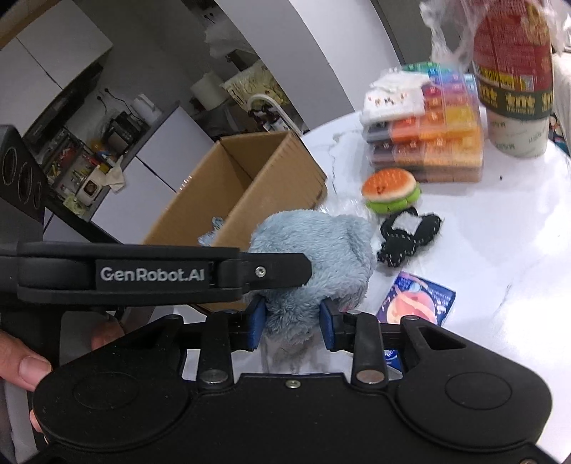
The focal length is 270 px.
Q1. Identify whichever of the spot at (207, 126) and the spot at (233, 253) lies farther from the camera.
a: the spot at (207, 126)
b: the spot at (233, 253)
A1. a

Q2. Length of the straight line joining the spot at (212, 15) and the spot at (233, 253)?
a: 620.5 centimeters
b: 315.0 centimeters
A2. b

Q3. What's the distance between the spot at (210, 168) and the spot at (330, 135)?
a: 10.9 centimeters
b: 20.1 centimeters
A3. b

